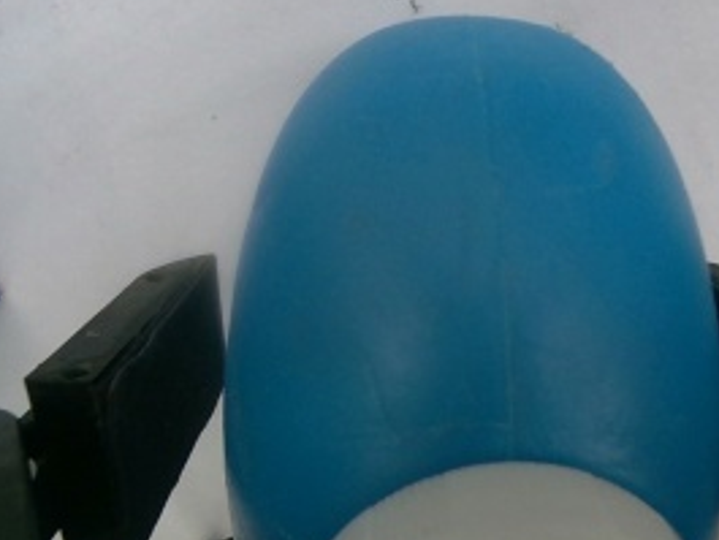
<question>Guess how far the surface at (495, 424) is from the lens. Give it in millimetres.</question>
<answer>Around 61 mm.</answer>
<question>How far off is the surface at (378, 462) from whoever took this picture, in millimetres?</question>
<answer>62 mm, roughly.</answer>
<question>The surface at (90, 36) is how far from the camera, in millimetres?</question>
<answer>Roughly 199 mm from the viewpoint.</answer>
